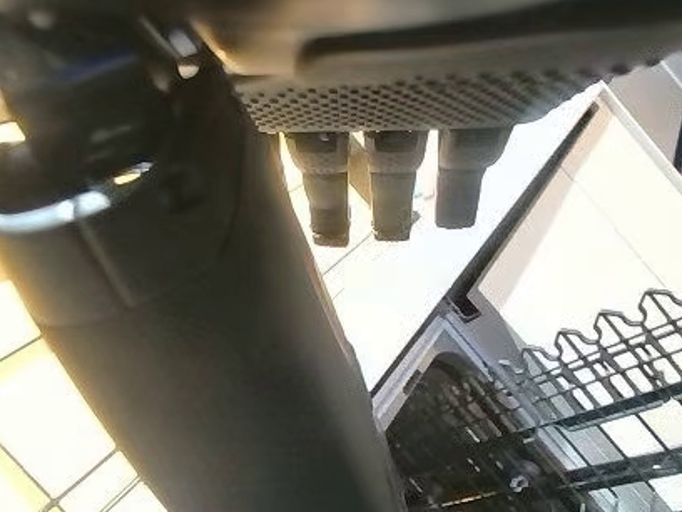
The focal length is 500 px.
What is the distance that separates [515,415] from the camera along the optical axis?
53.1cm

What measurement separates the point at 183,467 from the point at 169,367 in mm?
16

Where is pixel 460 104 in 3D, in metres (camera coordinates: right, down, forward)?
(0.018, -0.022, 0.081)

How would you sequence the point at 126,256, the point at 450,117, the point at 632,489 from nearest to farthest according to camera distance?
the point at 126,256, the point at 450,117, the point at 632,489

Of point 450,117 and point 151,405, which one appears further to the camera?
point 450,117

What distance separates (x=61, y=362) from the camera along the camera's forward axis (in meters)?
0.061

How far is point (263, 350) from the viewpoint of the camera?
62 mm

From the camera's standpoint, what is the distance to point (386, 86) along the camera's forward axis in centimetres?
7.5

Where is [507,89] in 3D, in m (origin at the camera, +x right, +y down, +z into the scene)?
(0.023, -0.023, 0.075)

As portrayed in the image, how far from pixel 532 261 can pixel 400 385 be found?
0.949 feet

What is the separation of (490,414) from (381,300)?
199mm

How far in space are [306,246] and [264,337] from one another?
14mm

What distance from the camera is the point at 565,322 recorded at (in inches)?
24.93

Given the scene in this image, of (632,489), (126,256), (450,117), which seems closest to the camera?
(126,256)

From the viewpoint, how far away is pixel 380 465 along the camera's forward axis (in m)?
0.078

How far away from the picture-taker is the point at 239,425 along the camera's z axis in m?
0.064

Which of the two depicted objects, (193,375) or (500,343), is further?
(500,343)

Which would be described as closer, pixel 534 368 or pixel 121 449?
pixel 121 449

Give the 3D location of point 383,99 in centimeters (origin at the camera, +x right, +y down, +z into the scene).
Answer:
(0.6, -2.3, 8.0)

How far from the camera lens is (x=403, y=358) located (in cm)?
43.3

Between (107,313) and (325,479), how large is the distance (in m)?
0.038

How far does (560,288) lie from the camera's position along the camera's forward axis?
2.169 feet
